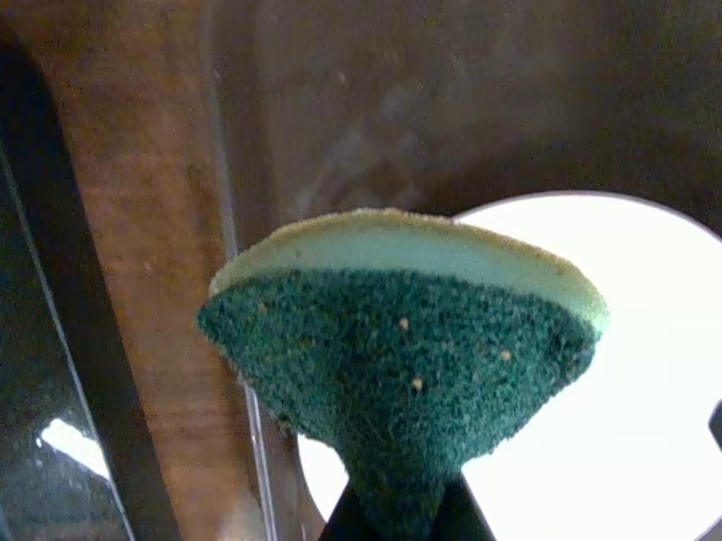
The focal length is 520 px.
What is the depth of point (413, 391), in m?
0.07
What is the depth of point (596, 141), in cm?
18.4
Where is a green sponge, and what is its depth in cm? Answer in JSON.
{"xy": [397, 352], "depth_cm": 7.1}
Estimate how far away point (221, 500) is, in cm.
23.2
